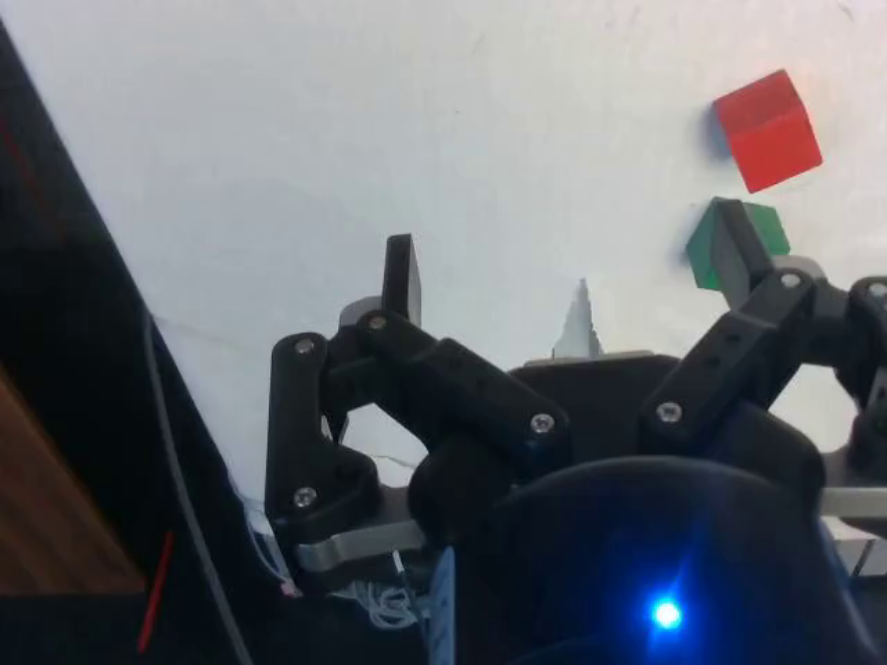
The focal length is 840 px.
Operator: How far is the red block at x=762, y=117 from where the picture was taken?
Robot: 53.1 cm
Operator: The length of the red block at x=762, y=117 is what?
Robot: 6.6 cm
